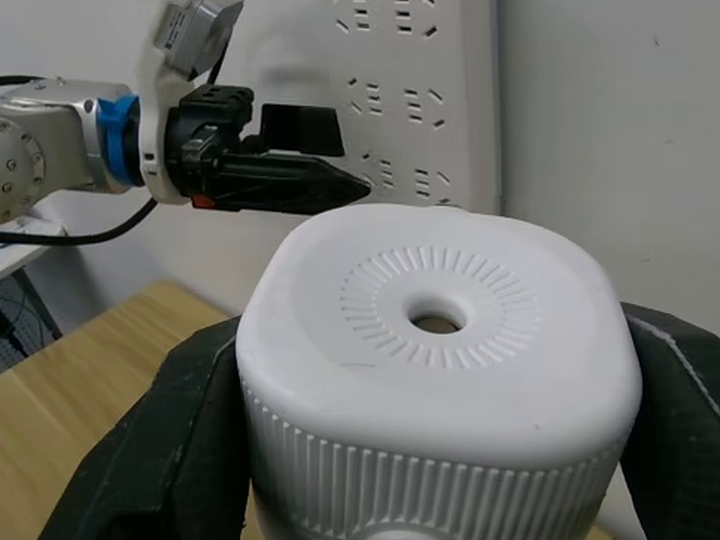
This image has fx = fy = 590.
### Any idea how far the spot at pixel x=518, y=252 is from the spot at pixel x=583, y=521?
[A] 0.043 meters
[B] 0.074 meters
A

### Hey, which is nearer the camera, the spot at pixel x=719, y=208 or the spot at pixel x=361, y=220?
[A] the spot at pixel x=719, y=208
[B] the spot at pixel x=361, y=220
B

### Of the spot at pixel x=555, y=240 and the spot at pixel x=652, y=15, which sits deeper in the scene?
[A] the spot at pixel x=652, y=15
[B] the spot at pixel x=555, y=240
A

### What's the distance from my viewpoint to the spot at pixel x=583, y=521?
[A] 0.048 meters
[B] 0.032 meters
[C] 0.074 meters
C

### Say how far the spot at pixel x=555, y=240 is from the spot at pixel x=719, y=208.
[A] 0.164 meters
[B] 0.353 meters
A

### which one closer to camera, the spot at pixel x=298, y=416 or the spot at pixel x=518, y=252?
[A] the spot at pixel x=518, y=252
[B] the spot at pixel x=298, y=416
B

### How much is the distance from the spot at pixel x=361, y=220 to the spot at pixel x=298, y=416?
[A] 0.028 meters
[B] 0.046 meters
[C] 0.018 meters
B

